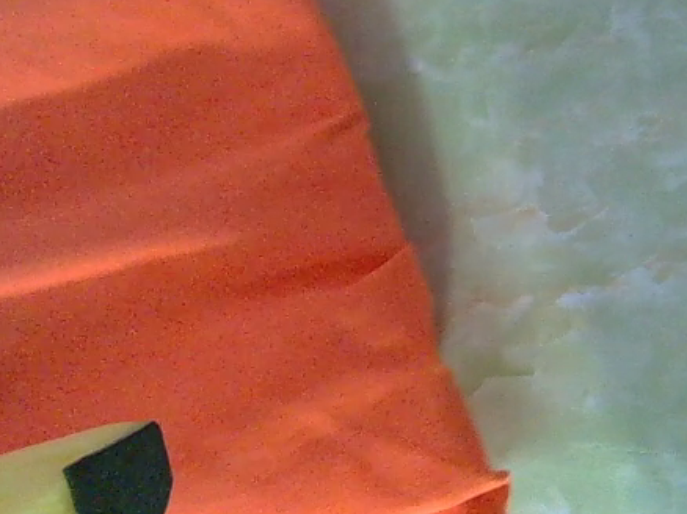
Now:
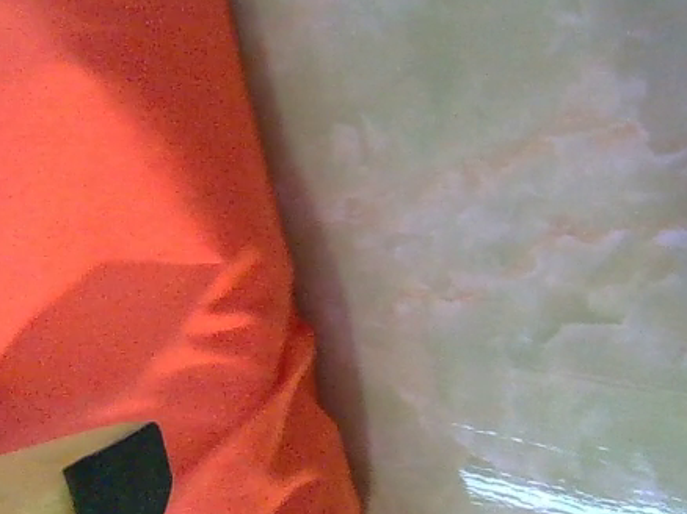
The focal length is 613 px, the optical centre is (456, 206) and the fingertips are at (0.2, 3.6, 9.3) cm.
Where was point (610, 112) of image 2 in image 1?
[515, 197]
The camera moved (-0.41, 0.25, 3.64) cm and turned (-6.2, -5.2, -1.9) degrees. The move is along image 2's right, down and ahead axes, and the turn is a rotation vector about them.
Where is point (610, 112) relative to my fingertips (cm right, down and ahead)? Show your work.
Match in image 1: (515, 197)
Lens distortion: small
Without the rotation = (515, 197) rotated by (6.2, 5.2, 1.9) degrees = (574, 133)
Disparity in x = 574 - 610 = -36 px
Pixels from centre = 574 - 456 = 118 px
Depth = (focal length · move right - pixels from centre · move ahead) / disparity = (613 · (-0.41) - 118 · 3.64) / (-36) = (-251.33 - 429.52) / (-36) = -680.85 / (-36) = 18.9 cm
Right of the camera = (x - centre x) · depth / focal length = (610 - 456) · 18.9 / 613 = 4.7 cm
Down from the camera = (y - centre y) · depth / focal length = (112 - 206) · 18.9 / 613 = -2.9 cm
Offset = (right, down, depth) - fingertips = (4.7, -2.9, 18.9) - (0.2, 3.6, 9.3) = (4.5, -6.5, 9.6) cm
Is that point where the fingertips would close? no
